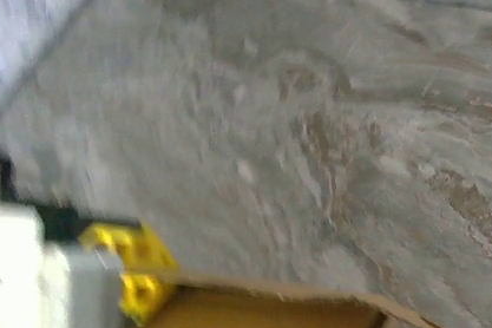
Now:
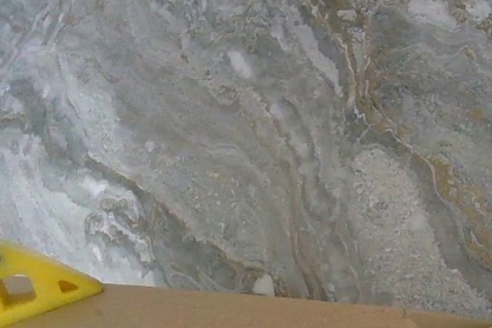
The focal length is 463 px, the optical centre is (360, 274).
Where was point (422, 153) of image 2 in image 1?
[375, 258]
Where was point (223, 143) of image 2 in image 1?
[217, 225]
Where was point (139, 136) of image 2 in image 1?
[143, 208]
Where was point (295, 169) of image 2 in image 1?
[273, 253]
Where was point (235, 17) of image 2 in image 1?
[249, 140]
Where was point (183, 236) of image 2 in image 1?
hidden
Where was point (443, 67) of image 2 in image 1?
[397, 202]
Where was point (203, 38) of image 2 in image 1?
[220, 150]
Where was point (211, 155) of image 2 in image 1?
[204, 232]
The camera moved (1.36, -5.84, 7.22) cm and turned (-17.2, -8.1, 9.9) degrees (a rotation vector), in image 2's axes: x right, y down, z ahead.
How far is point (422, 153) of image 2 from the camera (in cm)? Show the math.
In image 1: (375, 258)
Lens distortion: small
Corrected for the turn = (375, 258) rotated by (17.2, 8.1, -9.9) degrees = (428, 104)
Shift in y = 104 - 153 = -49 px
Pixels from centre = 104 - 274 = -170 px
Depth = (focal length * move down - pixels from centre * move ahead) / shift = (463 * (-5.84) - (-170) * 7.22) / (-49) = (-2703.92 - (-1227.4)) / (-49) = -1476.52 / (-49) = 30.1 cm
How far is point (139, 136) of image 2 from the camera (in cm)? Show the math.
In image 1: (143, 208)
Lens distortion: small
Corrected for the turn = (143, 208) rotated by (17.2, 8.1, -9.9) degrees = (185, 100)
Shift in x = 185 - 139 = 46 px
Pixels from centre = 185 - 360 = -175 px
Depth = (focal length * move right - pixels from centre * move ahead) / shift = (463 * 1.36 - (-175) * 7.22) / 46 = (629.68 - (-1263.5)) / 46 = 1893.18 / 46 = 41.2 cm
